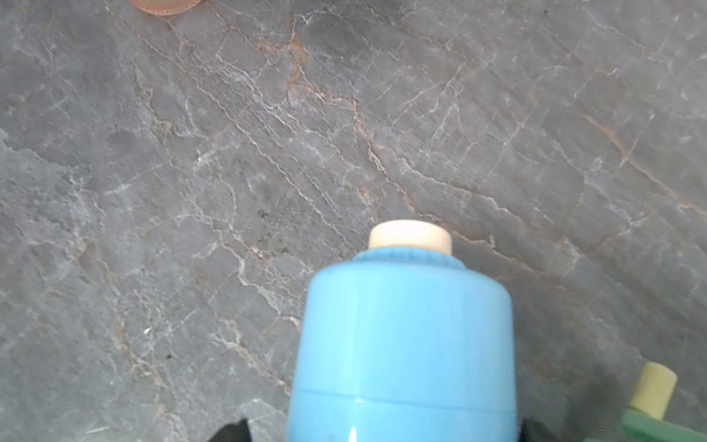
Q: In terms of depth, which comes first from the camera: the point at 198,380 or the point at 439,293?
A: The point at 439,293.
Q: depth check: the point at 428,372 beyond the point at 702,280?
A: No.
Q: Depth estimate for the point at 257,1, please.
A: 23.3 centimeters.
